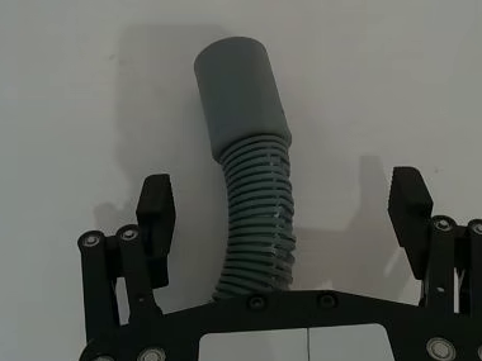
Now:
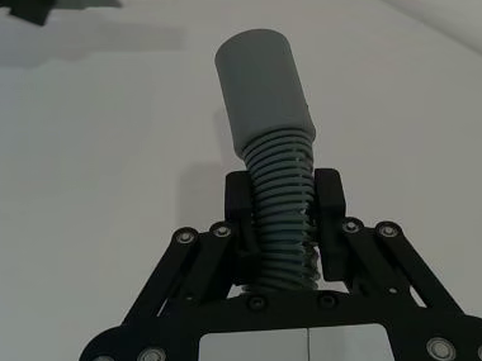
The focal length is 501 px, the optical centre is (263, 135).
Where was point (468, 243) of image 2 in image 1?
out of view
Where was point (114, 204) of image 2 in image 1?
[7, 112]
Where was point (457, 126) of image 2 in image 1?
out of view
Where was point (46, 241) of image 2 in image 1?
out of view
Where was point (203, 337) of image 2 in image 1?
on the gripper
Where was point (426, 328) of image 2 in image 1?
on the gripper
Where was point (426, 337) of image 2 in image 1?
on the gripper
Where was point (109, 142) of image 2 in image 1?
out of view
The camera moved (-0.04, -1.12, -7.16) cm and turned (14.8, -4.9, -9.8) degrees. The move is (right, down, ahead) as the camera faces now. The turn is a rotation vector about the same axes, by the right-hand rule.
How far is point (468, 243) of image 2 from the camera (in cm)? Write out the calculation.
Match in image 1: out of view, so can't triangulate
Depth by eye ≈ 25.1 cm
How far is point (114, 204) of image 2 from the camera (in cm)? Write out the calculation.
Match in image 1: (7, 112)
Lens distortion: small
Corrected for the turn = (7, 112) rotated by (-14.8, 4.9, 9.8) degrees = (53, 202)
Disparity in x = 53 - 114 = -61 px
Pixels from centre = 53 - 263 = -210 px
Depth = (focal length * move right - pixels from centre * move ahead) / disparity = (501 * (-0.04) - (-210) * (-7.16)) / (-61) = (-20.04 - 1503.6) / (-61) = -1523.64 / (-61) = 25.0 cm
